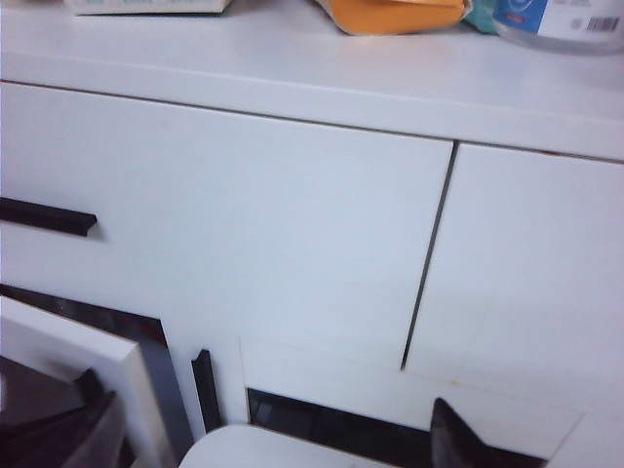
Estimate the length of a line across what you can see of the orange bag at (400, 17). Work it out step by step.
Physical size ≈ 8.4 cm
Edges: (331, 17), (461, 17)
Size in pixels = 461 − 331 = 130 px
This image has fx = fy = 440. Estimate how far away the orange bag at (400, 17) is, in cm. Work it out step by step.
Distance = focal length × physical size ÷ size in pixels = 440 × 8.4 ÷ 130 = 28.4 cm
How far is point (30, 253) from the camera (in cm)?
35.0
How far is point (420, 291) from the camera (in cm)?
27.8
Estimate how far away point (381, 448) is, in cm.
40.2
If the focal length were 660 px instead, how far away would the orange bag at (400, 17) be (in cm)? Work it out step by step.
Distance = focal length × physical size ÷ size in pixels = 660 × 8.4 ÷ 130 = 42.6 cm
